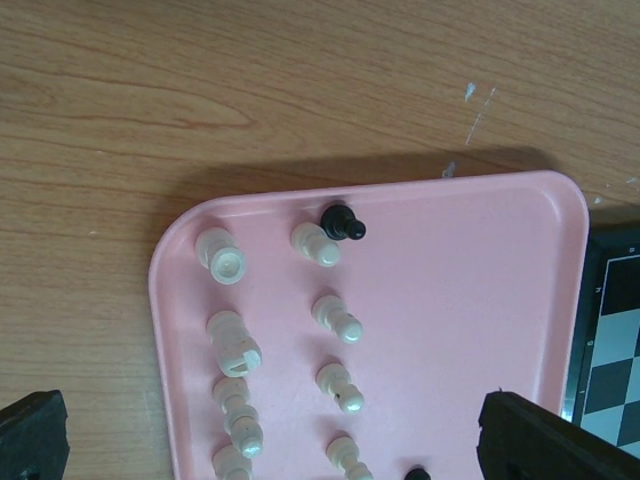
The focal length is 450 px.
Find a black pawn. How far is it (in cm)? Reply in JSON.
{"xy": [338, 222], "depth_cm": 19.0}
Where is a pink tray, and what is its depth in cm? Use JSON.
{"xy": [463, 273], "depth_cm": 22.8}
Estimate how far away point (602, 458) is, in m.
0.063
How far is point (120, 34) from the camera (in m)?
0.161
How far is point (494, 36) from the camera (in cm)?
20.2
